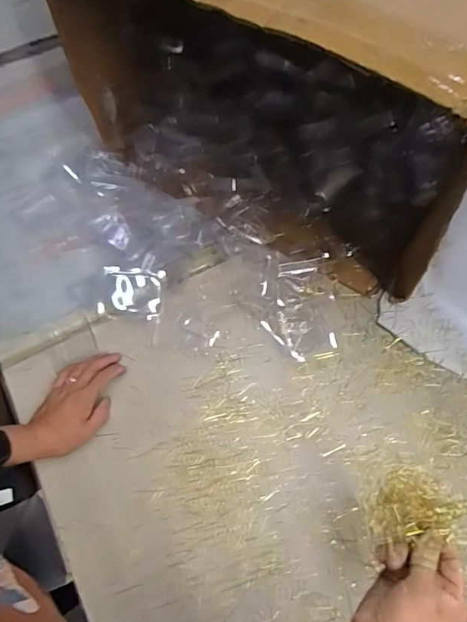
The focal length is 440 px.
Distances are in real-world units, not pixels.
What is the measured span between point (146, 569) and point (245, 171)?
557 mm

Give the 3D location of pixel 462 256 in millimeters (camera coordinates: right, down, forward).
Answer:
(342, -79, 633)

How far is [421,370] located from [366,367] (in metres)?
0.079

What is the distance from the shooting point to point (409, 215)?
62.5 centimetres

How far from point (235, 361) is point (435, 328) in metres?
0.306

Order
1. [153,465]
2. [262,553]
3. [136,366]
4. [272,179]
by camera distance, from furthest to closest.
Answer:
[272,179]
[136,366]
[153,465]
[262,553]

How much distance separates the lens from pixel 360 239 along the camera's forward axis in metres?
0.680

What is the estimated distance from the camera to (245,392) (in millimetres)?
627

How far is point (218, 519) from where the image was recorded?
0.551 metres

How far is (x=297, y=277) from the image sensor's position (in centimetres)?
69.2

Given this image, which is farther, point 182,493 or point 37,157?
point 37,157

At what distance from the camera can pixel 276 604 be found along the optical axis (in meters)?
0.504

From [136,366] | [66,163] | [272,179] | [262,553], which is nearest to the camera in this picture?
[262,553]

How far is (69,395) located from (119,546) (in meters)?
0.199

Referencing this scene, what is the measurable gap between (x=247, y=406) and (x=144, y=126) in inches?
18.76

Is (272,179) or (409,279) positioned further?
(272,179)

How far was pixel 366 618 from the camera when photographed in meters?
0.359

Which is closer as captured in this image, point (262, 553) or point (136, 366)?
point (262, 553)

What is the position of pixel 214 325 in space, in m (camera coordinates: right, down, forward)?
(-0.024, 0.023, 0.668)

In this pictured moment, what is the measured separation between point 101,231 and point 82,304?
0.125m

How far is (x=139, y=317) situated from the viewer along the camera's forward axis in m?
0.665

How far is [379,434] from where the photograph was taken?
584 mm

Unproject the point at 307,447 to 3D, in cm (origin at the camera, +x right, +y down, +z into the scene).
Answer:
(10.3, 18.4, 58.6)
